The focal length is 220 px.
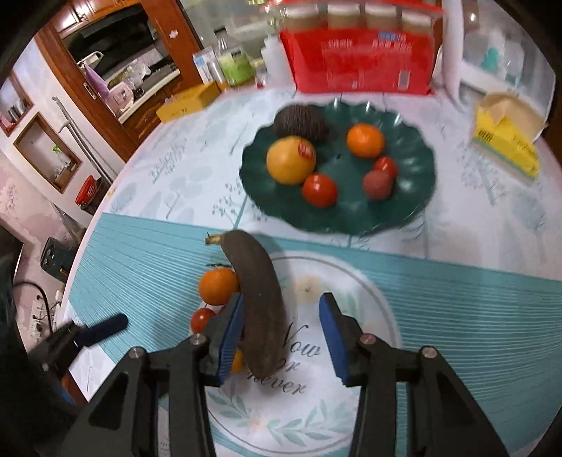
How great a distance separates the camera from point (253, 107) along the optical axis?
1.251 ft

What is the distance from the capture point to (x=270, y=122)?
0.33 metres

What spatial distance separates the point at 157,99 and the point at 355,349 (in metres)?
1.70

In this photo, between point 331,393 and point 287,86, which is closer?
point 331,393

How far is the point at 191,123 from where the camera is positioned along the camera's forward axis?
0.43 metres

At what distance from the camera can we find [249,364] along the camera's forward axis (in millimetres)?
149

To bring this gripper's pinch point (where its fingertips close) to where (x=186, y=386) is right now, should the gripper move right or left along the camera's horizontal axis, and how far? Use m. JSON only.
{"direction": "left", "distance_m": 0.032}

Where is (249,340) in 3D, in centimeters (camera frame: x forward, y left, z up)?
(15.4, 2.6, -7.7)

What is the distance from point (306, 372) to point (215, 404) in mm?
97

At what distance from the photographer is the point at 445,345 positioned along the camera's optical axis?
13.0 centimetres

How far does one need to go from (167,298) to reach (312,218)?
187 mm

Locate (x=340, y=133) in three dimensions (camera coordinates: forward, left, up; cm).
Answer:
(26.5, -8.2, 15.2)

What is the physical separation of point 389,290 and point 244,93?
52.9 centimetres

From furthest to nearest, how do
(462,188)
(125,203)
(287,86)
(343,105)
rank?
(287,86) → (125,203) → (343,105) → (462,188)

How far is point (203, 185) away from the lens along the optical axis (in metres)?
0.29

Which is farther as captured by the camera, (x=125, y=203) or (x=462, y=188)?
(x=125, y=203)

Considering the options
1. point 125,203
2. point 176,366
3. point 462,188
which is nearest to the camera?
point 176,366

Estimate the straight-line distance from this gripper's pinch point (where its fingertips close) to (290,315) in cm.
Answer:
6.0

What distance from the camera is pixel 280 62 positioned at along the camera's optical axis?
1.172ft

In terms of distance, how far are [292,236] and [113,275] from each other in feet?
0.96

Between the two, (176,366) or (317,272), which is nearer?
(176,366)

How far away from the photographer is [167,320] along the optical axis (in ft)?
0.68

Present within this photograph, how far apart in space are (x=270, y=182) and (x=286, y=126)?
0.242 ft

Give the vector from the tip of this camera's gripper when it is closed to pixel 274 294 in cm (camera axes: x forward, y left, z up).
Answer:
(3.8, 0.7, -0.5)

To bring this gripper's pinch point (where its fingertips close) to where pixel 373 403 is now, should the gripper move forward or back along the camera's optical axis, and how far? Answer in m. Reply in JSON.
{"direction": "back", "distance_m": 0.082}

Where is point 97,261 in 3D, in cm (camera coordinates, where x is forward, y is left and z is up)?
(29.9, 35.6, -3.7)

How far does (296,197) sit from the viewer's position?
0.23 m
